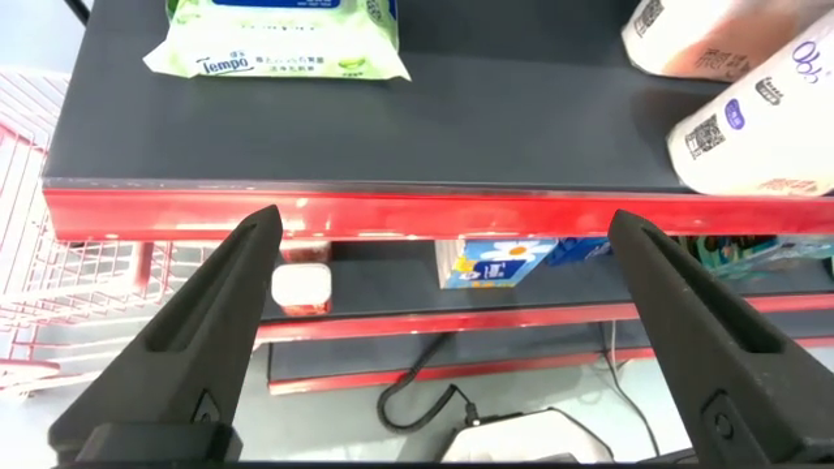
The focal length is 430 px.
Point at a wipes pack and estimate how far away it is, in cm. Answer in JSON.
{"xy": [236, 38], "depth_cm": 31.9}
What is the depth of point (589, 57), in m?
0.425
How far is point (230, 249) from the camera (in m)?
0.104
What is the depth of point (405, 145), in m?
0.350
